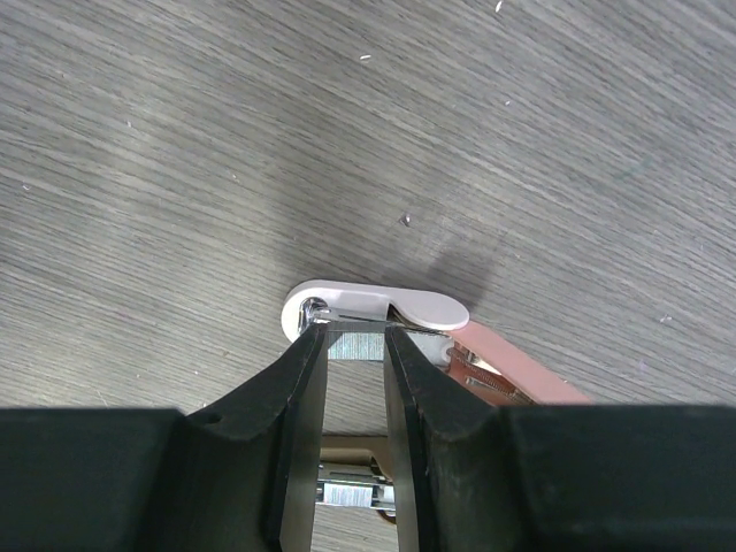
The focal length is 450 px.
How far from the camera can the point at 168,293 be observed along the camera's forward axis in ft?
0.552

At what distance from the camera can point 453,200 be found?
159mm

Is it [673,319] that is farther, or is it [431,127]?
[673,319]

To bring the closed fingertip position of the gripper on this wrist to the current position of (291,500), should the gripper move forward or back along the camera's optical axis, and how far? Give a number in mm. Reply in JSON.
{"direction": "back", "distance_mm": 74}

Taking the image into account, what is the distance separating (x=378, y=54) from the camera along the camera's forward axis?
0.455ft

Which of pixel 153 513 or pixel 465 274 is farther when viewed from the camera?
pixel 465 274

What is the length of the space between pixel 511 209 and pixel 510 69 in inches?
1.83

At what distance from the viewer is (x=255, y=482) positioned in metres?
0.053

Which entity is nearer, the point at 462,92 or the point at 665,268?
the point at 462,92

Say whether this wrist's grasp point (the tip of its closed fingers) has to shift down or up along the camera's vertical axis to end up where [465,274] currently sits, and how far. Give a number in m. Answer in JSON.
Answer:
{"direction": "up", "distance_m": 0.020}

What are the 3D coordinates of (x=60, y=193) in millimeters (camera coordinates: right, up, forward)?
(-102, 29, 151)

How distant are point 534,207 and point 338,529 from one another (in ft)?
0.593

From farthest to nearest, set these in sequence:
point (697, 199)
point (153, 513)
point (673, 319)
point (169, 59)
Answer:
1. point (673, 319)
2. point (697, 199)
3. point (169, 59)
4. point (153, 513)

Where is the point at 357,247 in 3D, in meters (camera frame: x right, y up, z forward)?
(-0.002, 0.012, 0.165)

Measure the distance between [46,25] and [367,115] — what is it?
97 millimetres

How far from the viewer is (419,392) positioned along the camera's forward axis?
0.088m

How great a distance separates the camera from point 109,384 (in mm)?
183

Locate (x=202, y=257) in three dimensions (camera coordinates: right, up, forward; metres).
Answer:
(-0.057, 0.009, 0.163)

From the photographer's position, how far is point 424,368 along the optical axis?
10.3 centimetres

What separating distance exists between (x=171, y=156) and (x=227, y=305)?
5.6 centimetres

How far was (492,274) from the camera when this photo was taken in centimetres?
17.2

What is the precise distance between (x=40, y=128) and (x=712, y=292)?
0.252m

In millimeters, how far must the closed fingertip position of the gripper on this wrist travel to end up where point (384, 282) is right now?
30

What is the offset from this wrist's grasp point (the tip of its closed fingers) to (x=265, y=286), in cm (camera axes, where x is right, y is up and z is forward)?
(-3.4, 1.6, 2.0)

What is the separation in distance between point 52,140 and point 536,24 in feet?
0.515

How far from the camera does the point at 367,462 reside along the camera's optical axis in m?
0.194

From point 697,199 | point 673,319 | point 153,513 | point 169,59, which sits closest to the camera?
point 153,513
